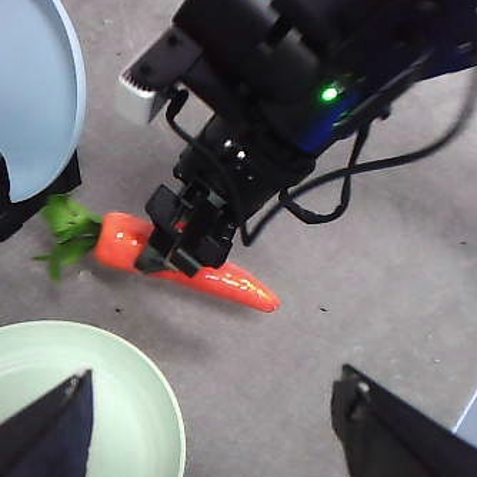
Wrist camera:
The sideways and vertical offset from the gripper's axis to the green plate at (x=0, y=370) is 157 millimeters left and 171 millimeters down.
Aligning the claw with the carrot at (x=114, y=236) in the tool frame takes 80 millimeters left and 92 millimeters down.
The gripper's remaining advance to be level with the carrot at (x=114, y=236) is 372 millimeters.
